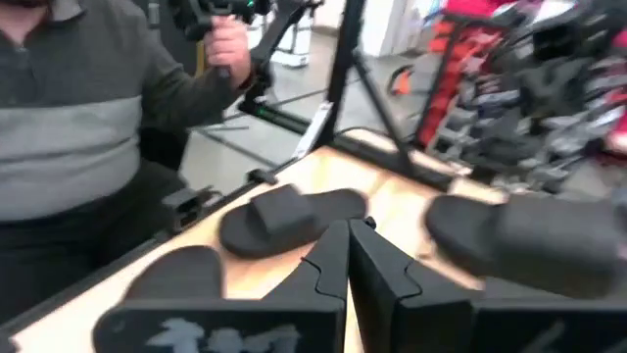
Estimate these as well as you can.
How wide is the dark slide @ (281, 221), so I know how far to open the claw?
~9.4 cm
